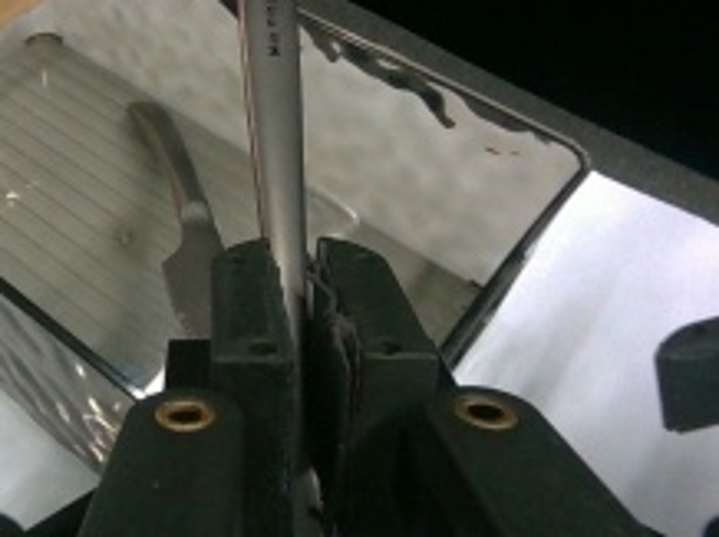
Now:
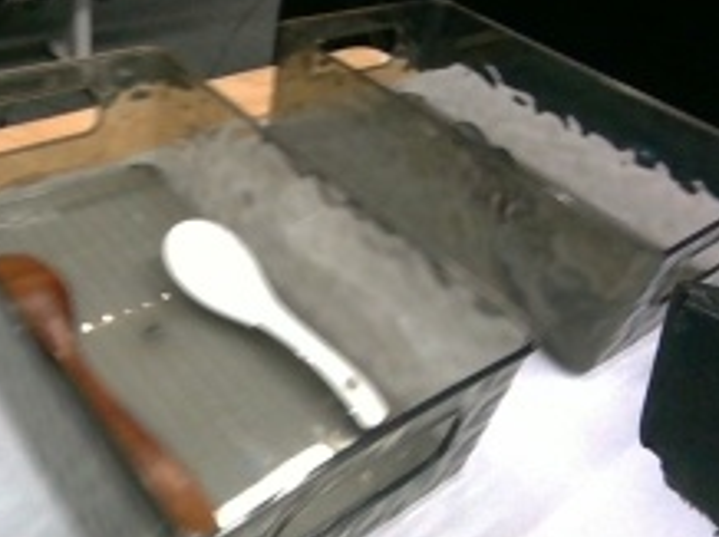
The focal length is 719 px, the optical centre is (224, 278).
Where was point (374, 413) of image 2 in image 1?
out of view
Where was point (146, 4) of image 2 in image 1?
out of view
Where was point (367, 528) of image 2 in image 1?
out of view
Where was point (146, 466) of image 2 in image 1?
out of view
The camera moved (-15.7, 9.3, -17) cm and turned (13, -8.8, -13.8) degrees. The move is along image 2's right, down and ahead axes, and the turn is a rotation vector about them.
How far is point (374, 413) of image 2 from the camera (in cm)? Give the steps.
Same point in image 1: out of view, so can't triangulate
Depth: about 30.1 cm
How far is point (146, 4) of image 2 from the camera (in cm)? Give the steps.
Same point in image 1: out of view, so can't triangulate
Depth: about 225.5 cm
